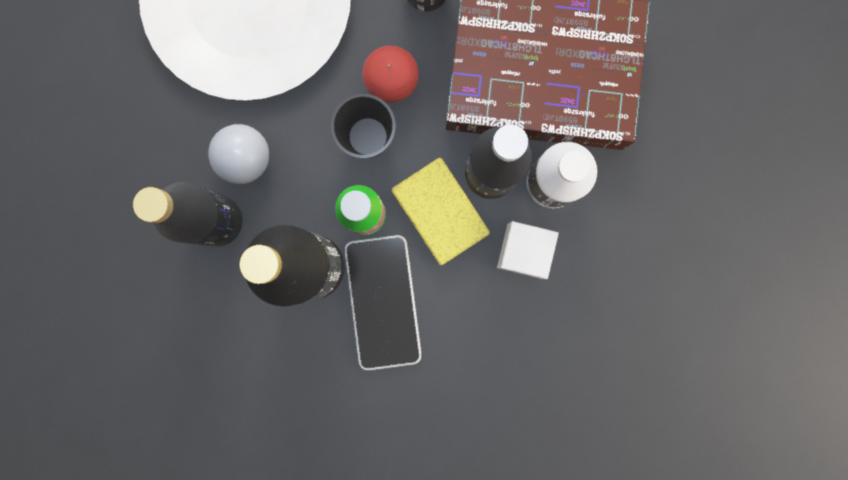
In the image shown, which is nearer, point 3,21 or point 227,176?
point 227,176

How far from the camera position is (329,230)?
96.2 cm

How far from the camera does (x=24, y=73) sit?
0.971 metres

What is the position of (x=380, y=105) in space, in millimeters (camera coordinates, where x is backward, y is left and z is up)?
(-902, 47, 146)

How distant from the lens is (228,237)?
0.929 meters

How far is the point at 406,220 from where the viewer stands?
0.962 m

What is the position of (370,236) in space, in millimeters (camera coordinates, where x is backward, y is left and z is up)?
(-962, 62, 4)

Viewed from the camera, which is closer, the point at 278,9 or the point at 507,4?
the point at 507,4

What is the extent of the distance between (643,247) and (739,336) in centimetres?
15.0

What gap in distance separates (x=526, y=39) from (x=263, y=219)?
36.1 cm

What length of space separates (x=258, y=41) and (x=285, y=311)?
31.5 centimetres

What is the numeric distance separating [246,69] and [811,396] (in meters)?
0.751

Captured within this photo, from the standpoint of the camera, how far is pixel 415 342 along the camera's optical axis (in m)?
0.948

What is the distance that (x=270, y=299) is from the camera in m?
0.762

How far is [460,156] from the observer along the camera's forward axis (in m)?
0.965

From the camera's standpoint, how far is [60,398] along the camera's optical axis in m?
0.956
